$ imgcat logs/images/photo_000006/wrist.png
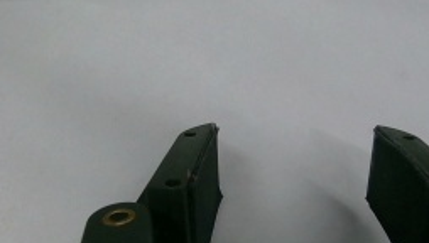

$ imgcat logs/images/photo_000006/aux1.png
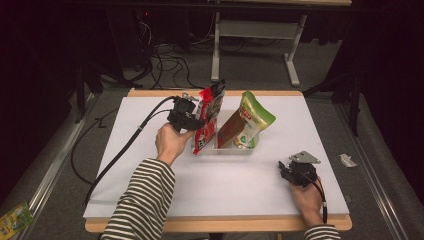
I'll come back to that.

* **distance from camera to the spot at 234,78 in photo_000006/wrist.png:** 133mm
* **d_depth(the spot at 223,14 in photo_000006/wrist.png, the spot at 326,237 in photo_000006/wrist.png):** 50mm
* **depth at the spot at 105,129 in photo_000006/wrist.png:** 117mm
